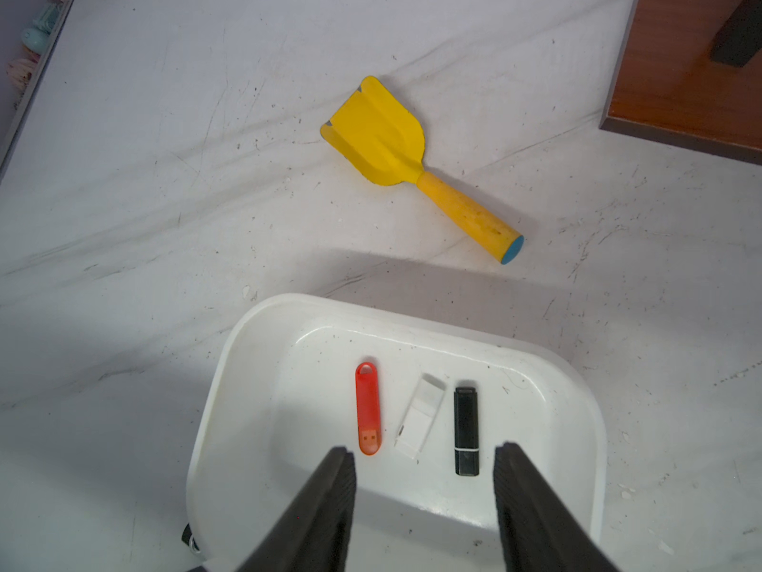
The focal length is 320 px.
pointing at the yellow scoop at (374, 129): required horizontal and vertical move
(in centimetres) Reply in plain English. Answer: To point right at the yellow scoop at (374, 129), I need to shift 4.6 centimetres left and 7.2 centimetres up.
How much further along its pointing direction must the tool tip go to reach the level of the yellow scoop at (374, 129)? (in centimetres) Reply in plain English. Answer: To be level with the yellow scoop at (374, 129), the gripper must still advance 25.9 centimetres.
